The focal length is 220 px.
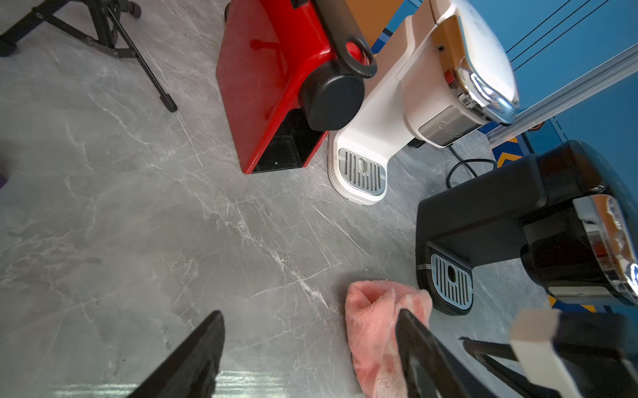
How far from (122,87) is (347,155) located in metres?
0.33

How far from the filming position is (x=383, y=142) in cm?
38.8

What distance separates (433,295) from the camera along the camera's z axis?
1.192 feet

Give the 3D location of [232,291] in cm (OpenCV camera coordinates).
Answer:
(-9.0, 10.2, 25.4)

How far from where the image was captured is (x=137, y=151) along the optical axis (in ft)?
0.87

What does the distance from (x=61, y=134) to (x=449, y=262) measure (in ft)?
1.86

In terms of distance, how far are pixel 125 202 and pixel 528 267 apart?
19.70 inches

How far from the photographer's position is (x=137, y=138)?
10.62 inches

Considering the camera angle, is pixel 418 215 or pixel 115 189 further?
pixel 418 215

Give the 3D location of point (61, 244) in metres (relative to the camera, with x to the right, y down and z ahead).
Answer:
(-0.232, 0.043, 0.207)

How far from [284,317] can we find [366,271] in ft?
0.46

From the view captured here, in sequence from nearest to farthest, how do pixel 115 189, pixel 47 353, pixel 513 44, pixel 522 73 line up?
pixel 47 353
pixel 115 189
pixel 513 44
pixel 522 73

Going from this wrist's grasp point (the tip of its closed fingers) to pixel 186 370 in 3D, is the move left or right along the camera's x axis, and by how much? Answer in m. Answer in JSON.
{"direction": "left", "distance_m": 0.036}

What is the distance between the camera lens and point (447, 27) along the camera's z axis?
23.0 cm

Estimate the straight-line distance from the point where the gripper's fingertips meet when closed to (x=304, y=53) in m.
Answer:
0.18

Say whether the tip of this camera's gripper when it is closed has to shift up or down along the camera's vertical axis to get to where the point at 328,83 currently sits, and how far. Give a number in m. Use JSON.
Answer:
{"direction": "up", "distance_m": 0.136}

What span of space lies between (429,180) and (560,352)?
432 millimetres

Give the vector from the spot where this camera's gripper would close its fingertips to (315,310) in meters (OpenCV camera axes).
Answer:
(0.004, 0.088, 0.192)

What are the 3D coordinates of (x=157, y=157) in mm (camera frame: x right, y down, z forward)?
(-188, -44, 272)

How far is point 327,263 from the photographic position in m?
0.32

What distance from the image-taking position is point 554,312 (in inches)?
5.38

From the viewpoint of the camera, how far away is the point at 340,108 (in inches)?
8.14

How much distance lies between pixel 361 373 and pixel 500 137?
36.18 inches

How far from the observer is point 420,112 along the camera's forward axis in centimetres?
25.4

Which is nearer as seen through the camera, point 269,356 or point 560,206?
point 269,356

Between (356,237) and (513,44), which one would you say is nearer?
(356,237)

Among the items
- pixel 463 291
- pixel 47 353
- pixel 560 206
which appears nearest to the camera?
pixel 47 353
